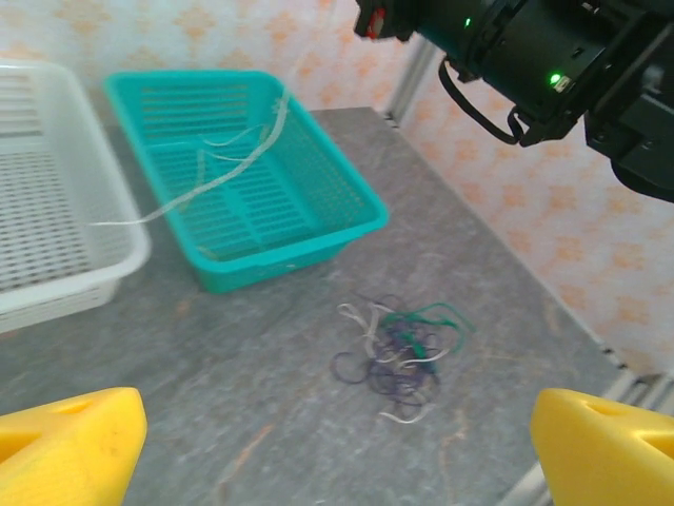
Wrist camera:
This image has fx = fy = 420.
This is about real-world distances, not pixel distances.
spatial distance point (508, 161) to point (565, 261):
21.7 cm
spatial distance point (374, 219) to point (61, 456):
47.9 cm
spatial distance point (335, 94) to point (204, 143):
31.9 cm
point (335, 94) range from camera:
84.6 cm
